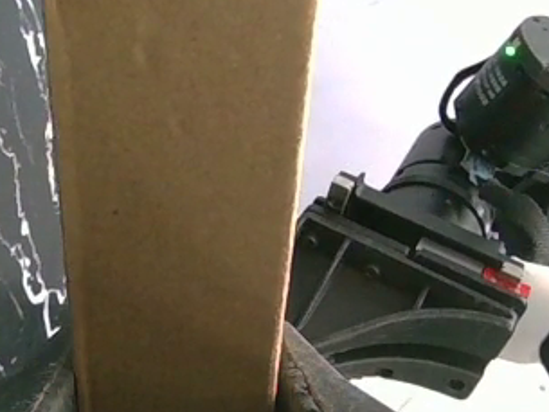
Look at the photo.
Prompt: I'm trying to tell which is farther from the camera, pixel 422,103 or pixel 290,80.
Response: pixel 422,103

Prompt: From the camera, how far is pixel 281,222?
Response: 9.3cm

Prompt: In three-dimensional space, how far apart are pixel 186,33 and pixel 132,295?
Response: 3.7cm

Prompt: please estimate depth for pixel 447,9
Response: 69.2cm

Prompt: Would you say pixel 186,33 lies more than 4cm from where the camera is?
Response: yes

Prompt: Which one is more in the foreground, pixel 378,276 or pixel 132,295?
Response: pixel 132,295

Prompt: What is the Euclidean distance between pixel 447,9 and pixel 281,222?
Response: 64.7cm

